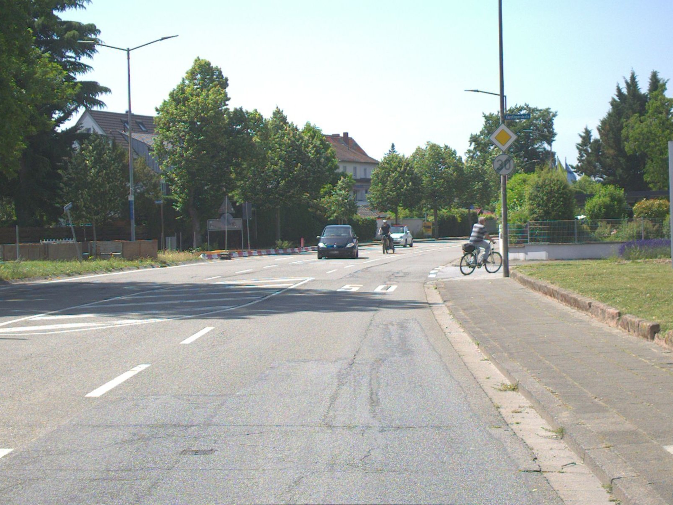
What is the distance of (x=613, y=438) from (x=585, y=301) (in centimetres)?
1336

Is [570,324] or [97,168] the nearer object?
[570,324]

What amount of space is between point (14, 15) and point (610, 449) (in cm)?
2795

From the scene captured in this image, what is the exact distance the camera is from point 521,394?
13.1 m

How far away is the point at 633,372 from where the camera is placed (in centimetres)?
1358

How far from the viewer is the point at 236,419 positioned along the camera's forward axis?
1118cm

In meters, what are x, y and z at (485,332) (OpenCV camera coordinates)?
(2.07, 1.10, 20.00)

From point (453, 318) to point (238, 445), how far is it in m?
14.9

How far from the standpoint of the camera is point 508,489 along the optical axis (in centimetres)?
831

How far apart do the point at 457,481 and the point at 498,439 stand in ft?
5.50

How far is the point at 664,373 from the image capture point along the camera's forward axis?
13503 millimetres

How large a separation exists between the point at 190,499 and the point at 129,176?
218 feet

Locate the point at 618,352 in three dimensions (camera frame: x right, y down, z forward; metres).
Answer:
(3.08, 1.08, 15.72)

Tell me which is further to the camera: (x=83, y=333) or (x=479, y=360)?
(x=83, y=333)

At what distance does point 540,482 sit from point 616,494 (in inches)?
21.8

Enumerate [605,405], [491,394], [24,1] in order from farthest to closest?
[24,1] → [491,394] → [605,405]

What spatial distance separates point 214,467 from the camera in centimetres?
900

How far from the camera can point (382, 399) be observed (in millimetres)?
12581

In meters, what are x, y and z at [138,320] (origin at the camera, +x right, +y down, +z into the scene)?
(-3.13, 1.07, 22.83)

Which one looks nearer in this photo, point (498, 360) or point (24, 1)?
point (498, 360)

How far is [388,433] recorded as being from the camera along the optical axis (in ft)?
34.5

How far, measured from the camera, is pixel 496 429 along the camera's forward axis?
10.8 m

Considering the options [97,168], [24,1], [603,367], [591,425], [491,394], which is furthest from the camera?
[97,168]
